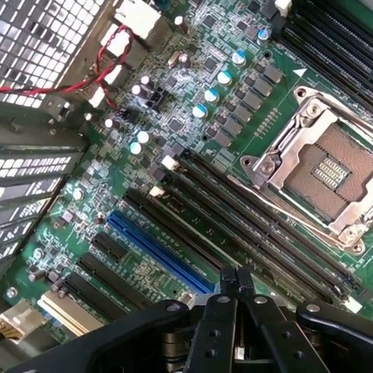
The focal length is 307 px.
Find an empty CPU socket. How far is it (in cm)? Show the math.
Position in the image: (333, 172)
Edges: (297, 213), (366, 122)
Apparent size = √((366 − 297)² + (213 − 122)²) = 114 px
Actual size ≈ 7.3 cm
Depth = focal length × actual size ÷ apparent size = 307 × 7.3 ÷ 114 = 19.7 cm
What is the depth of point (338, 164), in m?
0.197
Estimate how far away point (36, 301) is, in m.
0.239
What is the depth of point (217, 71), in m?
0.201
